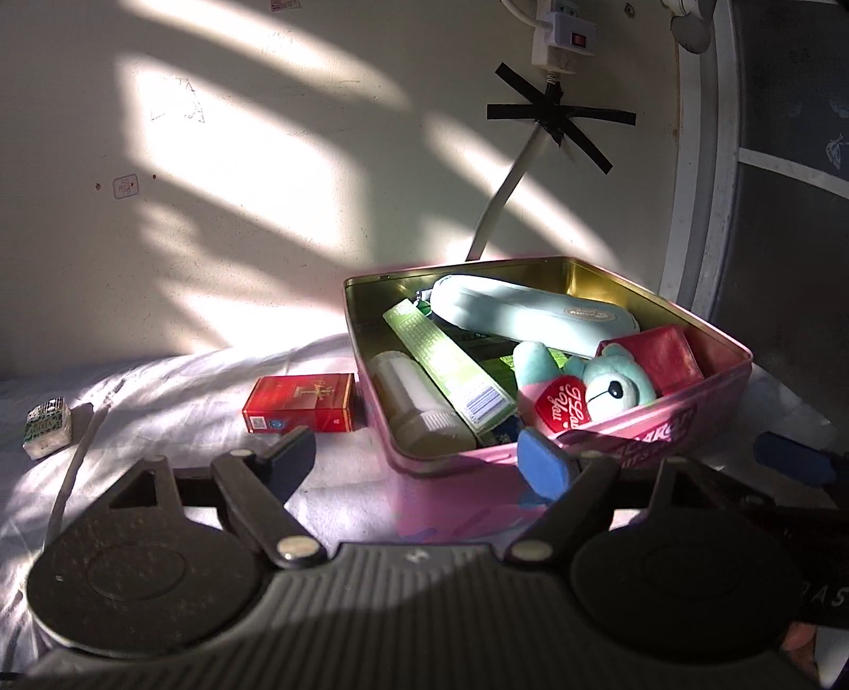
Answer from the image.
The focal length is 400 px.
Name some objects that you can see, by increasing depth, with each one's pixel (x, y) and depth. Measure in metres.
1. pink metal tin box: [479, 493], 0.195 m
2. teal teddy bear: [614, 384], 0.226 m
3. white plastic bottle: [423, 423], 0.233 m
4. small white green package: [483, 404], 0.247 m
5. red cardboard box: [319, 403], 0.306 m
6. white power adapter: [568, 32], 0.307 m
7. dark red pouch: [665, 353], 0.309 m

